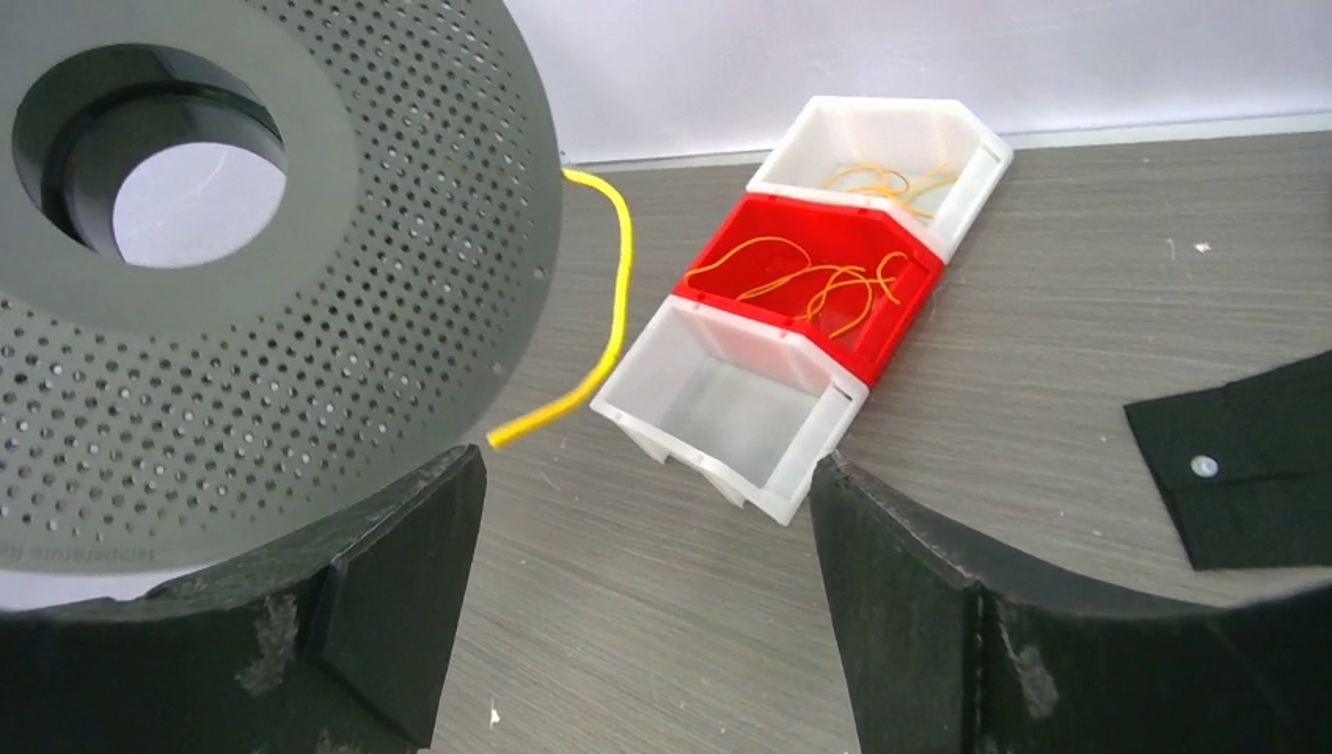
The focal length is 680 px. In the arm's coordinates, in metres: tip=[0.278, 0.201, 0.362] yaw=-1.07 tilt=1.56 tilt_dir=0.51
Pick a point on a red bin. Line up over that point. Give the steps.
Red bin: pixel (880, 340)
Going straight down, the gripper lands at: (932, 752)
Error right in the picture ≈ 0.037 m (as if seen from straight overhead; perspective puts the point's pixel left of the landing spot)
Error up in the picture ≈ 0.266 m
Picture right, in the arm's axes = (cos(yaw), sin(yaw)) = (cos(-1.07), sin(-1.07)) = (0.480, -0.877)
Picture up, in the arm's axes = (-sin(yaw), cos(yaw)) = (0.877, 0.480)
Move = error right · picture right + error up · picture up = 0.037 · (0.480, -0.877) + 0.266 · (0.877, 0.480) = (0.251, 0.095) m
Target = tip + move = (0.278, 0.201) + (0.251, 0.095) = (0.529, 0.296) m
Length of the move = √(0.251² + 0.095²) = 0.268 m
Lined up before the move (within 0.02 m)? 0.268 ≥ 0.02, so no
